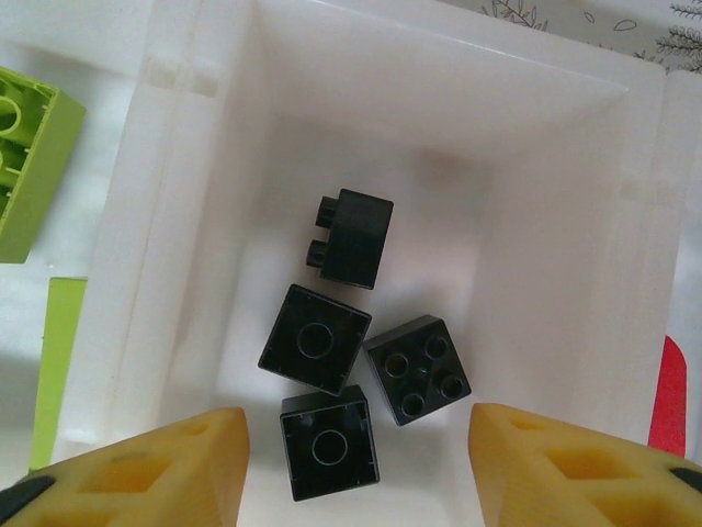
Toward which side edge of the image should the green brick at pixel <27, 175> be moved to line up with the gripper?
right
Is the green brick at pixel <27, 175> a place that the white tray at pixel <177, 221> reaches by moving closer to the camera or farther from the camera?
farther
Moving the white tray at pixel <177, 221> toward the green brick at pixel <27, 175>: is that a move to the left or to the right in this view?
left
Should the gripper go up or down in the frame to retreat from the white tray at pixel <177, 221>?
down
